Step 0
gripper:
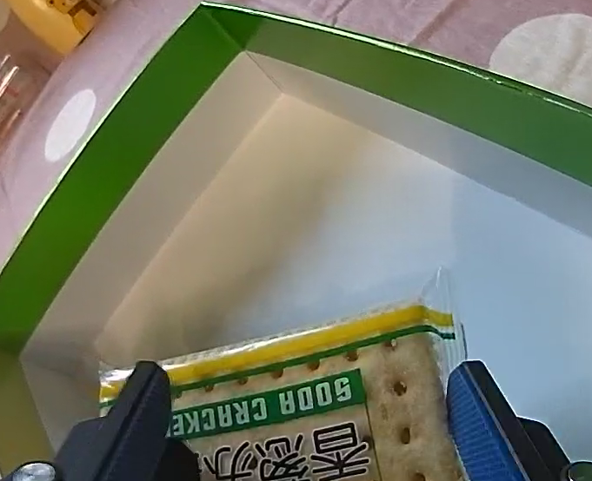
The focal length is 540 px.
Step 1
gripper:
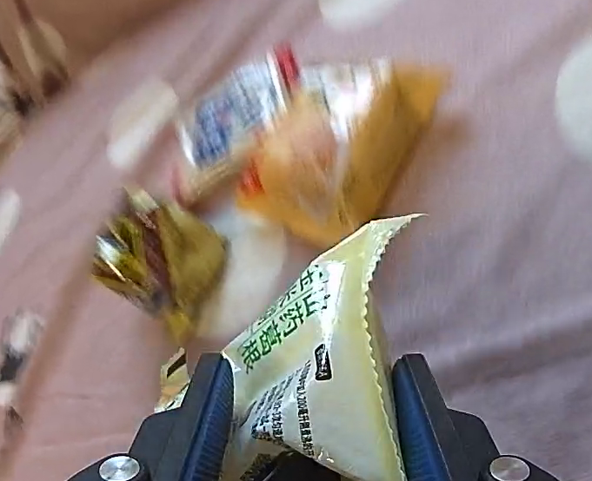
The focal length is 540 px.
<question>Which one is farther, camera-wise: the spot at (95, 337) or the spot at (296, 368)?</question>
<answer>The spot at (95, 337).</answer>
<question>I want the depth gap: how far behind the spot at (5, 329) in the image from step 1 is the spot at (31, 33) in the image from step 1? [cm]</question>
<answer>About 16.6 cm.</answer>
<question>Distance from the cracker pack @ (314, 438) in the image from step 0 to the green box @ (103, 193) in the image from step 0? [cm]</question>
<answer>About 16.7 cm.</answer>
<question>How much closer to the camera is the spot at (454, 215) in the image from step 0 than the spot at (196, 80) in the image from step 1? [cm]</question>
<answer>17.0 cm.</answer>
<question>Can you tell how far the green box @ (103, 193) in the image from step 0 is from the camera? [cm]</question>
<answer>About 23.9 cm.</answer>
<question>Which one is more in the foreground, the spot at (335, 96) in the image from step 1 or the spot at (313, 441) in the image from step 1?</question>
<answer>The spot at (313, 441) in the image from step 1.</answer>
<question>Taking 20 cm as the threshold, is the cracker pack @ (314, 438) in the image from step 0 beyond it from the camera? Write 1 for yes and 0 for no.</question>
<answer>0</answer>
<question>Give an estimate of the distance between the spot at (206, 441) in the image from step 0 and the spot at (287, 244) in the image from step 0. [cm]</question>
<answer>About 11.5 cm.</answer>
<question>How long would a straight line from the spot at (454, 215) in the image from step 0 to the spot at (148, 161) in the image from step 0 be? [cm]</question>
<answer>About 14.2 cm.</answer>
